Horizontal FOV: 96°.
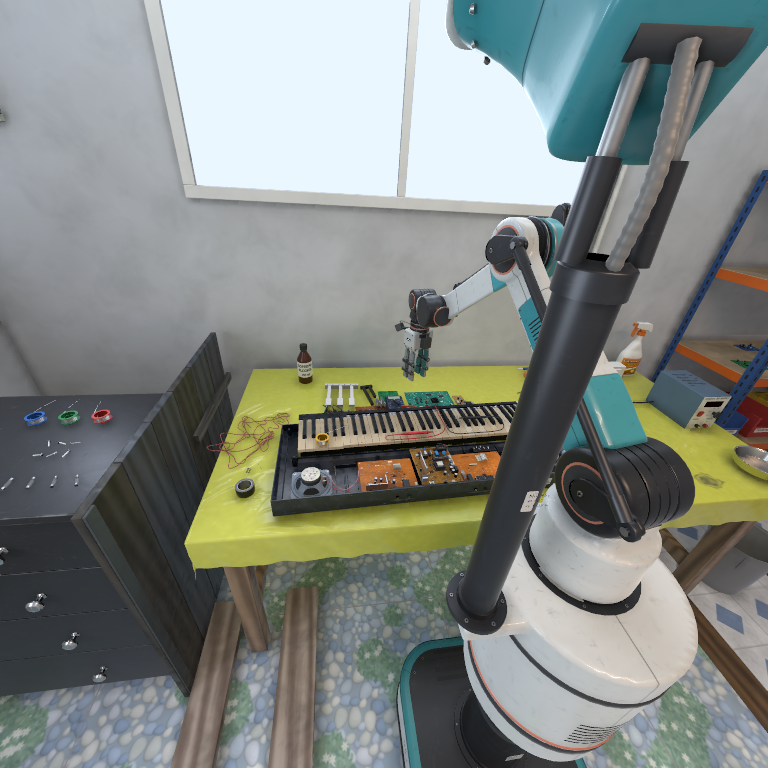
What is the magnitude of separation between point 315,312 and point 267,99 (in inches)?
28.34

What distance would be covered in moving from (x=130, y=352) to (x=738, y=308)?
2.929 metres

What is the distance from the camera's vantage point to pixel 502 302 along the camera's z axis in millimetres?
1578

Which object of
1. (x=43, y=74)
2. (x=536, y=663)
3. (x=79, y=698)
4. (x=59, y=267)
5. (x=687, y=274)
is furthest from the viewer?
(x=687, y=274)

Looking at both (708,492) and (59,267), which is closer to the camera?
(708,492)

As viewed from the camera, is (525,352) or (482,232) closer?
(482,232)

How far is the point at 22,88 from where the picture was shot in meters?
1.022

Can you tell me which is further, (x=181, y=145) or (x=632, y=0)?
(x=181, y=145)

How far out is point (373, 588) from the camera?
4.782ft

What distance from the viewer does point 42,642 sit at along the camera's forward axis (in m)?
0.931

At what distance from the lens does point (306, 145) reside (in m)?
1.178

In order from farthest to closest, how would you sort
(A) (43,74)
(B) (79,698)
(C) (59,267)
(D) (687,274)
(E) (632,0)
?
(D) (687,274)
(C) (59,267)
(B) (79,698)
(A) (43,74)
(E) (632,0)

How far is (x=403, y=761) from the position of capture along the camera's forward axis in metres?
0.982

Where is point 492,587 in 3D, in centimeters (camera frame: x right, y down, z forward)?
(14.3, 26.9, 45.5)

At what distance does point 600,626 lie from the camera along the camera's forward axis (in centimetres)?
49.6

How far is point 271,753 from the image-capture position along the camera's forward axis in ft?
3.292

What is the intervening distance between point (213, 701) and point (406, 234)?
174.6 cm

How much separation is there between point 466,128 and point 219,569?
193.7 centimetres

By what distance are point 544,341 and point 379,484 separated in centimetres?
74.8

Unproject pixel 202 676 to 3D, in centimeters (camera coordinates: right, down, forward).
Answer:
(-60.4, 97.3, 114.5)

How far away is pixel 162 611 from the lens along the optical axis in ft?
3.146

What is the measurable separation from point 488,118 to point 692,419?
1.342 metres

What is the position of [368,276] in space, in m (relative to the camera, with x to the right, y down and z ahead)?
(-0.065, -0.449, 1.439)
